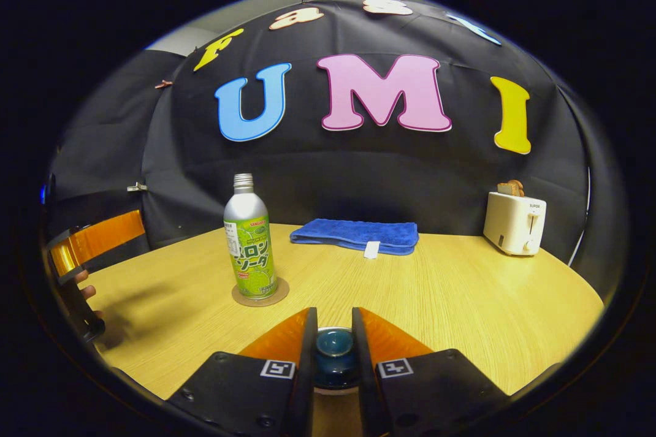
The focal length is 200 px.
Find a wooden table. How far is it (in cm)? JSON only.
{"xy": [461, 294], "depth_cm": 26.2}
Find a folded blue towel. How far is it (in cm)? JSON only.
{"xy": [357, 235], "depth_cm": 57.5}
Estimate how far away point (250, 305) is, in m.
0.255
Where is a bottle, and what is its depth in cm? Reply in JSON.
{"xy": [250, 245], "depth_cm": 25.1}
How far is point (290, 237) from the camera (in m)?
0.603
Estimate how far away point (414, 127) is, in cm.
47.2
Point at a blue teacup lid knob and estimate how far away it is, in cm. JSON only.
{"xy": [334, 347], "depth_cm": 9.3}
